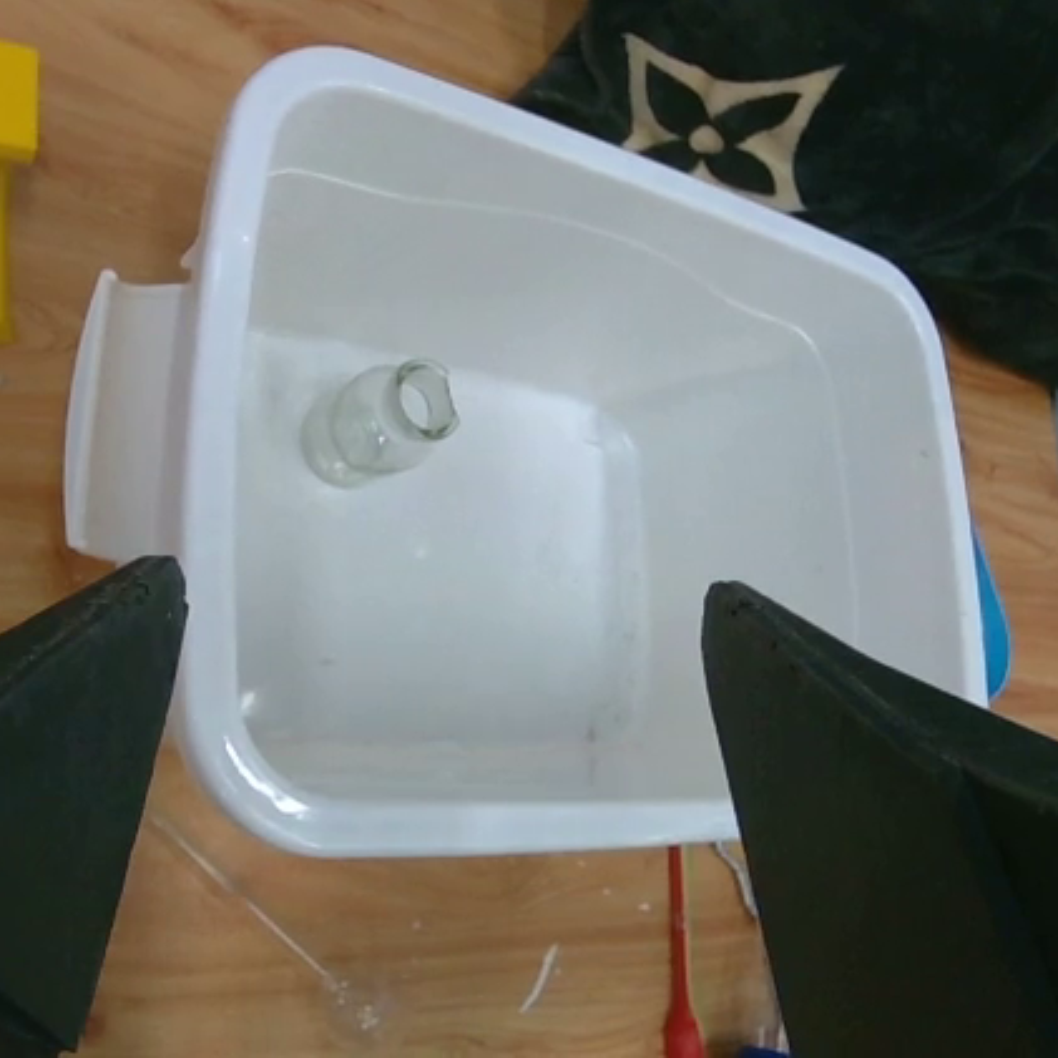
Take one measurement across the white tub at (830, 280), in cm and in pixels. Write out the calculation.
Physical size ≈ 23.1 cm
Edge pixels: (508, 109), (536, 850)
Apparent size = sqrt((536 - 508)^2 + (850 - 109)^2) = 742 px
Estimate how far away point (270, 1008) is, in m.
0.40
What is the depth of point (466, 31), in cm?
57.0
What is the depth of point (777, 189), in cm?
57.9
